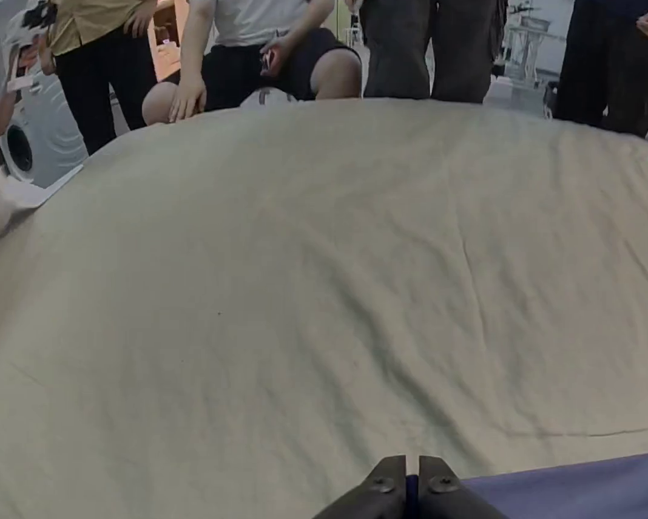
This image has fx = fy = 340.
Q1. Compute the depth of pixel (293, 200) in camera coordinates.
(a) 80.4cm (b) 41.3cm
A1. (b) 41.3cm

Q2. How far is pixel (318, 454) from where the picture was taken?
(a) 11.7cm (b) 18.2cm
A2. (b) 18.2cm

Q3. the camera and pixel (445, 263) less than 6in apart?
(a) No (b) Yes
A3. (a) No

